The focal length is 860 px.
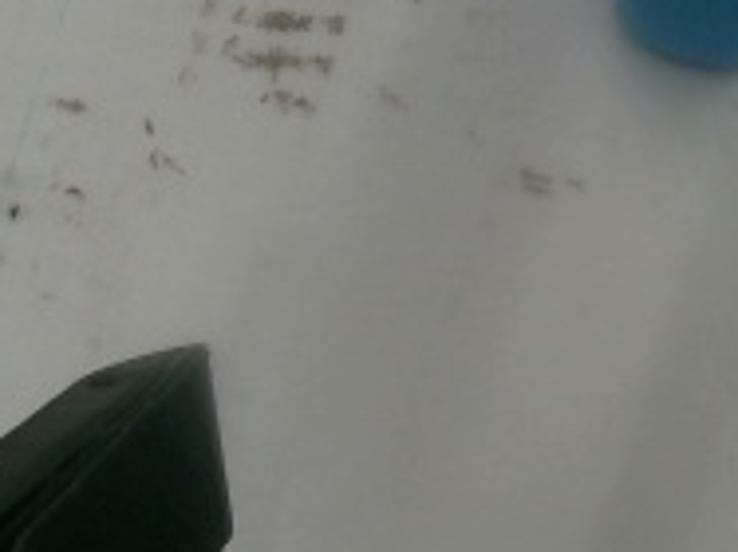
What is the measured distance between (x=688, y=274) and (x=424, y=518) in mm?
89

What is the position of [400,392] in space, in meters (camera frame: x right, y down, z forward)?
(0.008, 0.029, 0.214)

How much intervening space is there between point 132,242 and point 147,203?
0.011 meters

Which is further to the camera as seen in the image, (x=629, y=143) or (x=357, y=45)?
(x=357, y=45)

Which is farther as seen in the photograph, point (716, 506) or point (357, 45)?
point (357, 45)

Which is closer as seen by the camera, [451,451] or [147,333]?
[451,451]

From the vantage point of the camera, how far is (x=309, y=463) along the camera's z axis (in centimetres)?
21.6

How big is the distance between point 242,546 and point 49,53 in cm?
14.2

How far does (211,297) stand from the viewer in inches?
9.08

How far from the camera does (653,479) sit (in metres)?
0.195

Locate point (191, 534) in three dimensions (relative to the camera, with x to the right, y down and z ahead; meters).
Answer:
(-0.018, 0.027, 0.091)

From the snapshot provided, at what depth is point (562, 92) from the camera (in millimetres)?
219

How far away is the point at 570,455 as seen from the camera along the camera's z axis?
0.658 ft

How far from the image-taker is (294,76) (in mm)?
237

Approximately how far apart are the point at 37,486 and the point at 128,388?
1.8 cm

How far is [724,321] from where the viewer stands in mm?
198

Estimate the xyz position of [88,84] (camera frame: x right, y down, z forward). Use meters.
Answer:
(-0.072, -0.050, 0.251)

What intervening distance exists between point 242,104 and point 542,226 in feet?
0.281

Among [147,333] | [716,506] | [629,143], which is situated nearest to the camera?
[716,506]

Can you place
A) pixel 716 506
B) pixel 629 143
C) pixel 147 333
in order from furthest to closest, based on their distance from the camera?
pixel 147 333
pixel 629 143
pixel 716 506

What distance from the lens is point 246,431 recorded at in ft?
0.726

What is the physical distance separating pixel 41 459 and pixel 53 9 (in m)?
0.208

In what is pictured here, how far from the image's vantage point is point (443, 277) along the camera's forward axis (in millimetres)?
217
